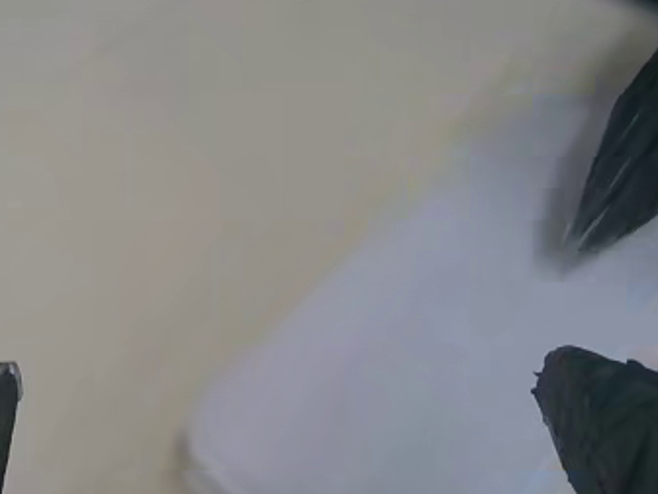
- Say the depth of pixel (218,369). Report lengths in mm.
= 234
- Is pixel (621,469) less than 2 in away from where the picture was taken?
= no
